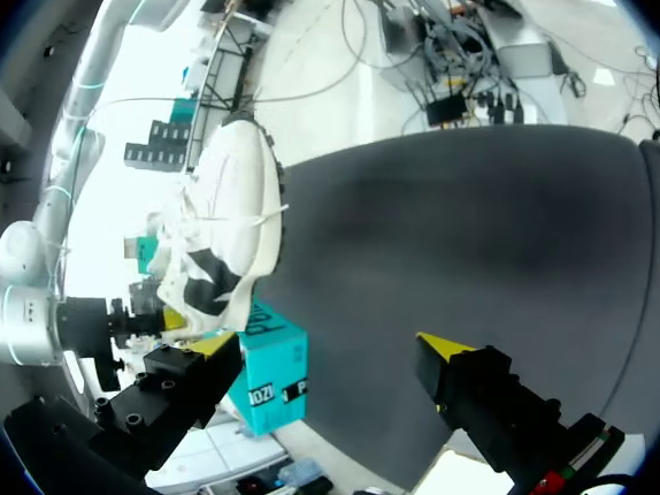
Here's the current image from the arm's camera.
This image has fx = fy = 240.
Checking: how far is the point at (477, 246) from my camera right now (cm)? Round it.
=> 27
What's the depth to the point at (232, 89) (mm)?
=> 2867
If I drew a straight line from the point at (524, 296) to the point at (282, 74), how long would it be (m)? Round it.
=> 2.83
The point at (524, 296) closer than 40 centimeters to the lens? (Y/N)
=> Y.
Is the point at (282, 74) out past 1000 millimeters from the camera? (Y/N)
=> Y.
